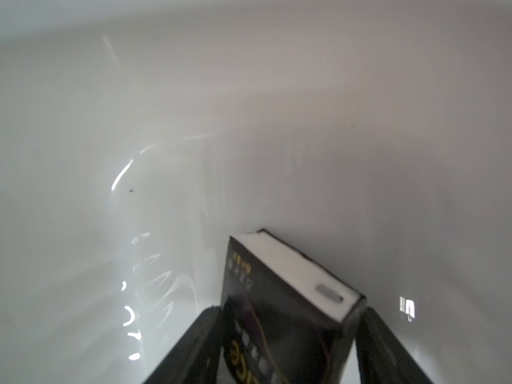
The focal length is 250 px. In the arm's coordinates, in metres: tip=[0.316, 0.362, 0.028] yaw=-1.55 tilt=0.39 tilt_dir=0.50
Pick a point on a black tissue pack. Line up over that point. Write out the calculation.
Black tissue pack: pixel (271, 281)
Going straight down, the gripper lands at: (292, 321)
Gap right in the picture ≈ -0.005 m
Gap up in the picture ≈ 0.023 m
Picture right, in the arm's axes = (cos(yaw), sin(yaw)) = (cos(-1.55), sin(-1.55)) = (0.021, -1.000)
Picture up, in the arm's axes = (-sin(yaw), cos(yaw)) = (1.000, 0.021)
Move = gap right × picture right + gap up × picture up = -0.005 × (0.021, -1.000) + 0.023 × (1.000, 0.021) = (0.023, 0.005) m
Goal = tip + move = (0.316, 0.362) + (0.023, 0.005) = (0.339, 0.367) m
Distance to move = √(0.023² + 0.005²) = 0.024 m
Lined up before the move (within 0.02 m)? 0.024 ≥ 0.02, so no
